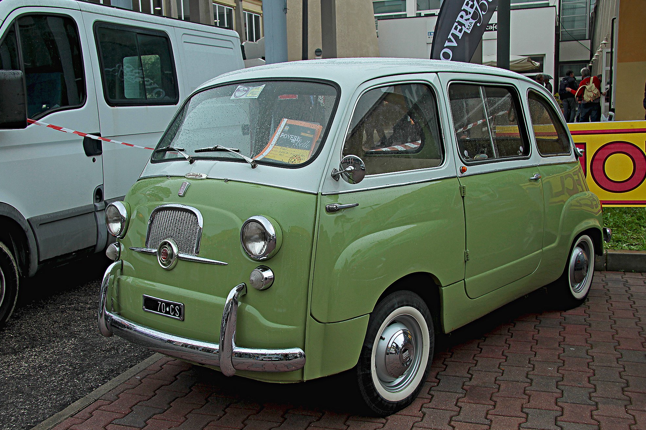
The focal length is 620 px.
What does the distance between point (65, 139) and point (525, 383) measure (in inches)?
170

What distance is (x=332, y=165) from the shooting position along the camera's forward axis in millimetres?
3202

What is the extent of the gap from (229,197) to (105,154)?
3.20 m

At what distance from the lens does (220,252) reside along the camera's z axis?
3.18 m

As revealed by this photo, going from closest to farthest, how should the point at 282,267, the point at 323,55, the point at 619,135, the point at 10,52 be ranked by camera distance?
the point at 282,267 → the point at 10,52 → the point at 619,135 → the point at 323,55

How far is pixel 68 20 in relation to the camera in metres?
5.65

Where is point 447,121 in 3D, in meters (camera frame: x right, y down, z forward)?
(0.78, -0.59, 3.89)

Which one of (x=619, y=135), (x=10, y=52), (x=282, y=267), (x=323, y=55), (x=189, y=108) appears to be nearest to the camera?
(x=282, y=267)

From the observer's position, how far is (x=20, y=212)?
16.6ft

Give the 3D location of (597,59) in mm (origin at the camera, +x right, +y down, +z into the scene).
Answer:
(13783, -7840, 31057)

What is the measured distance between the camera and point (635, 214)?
26.2 ft

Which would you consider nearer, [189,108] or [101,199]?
[189,108]

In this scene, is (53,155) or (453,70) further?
(53,155)

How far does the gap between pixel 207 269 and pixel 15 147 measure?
2720 mm

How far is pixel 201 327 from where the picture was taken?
3.21m

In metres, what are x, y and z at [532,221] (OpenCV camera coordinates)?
(1.54, 0.05, 4.54)

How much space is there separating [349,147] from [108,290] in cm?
167

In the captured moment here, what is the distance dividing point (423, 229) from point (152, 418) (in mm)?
1890

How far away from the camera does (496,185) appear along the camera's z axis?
13.7 feet

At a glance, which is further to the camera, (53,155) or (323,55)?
(323,55)

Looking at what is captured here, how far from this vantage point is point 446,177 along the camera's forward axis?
3792mm

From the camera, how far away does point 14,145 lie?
16.3 ft

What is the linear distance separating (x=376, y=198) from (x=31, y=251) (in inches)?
131
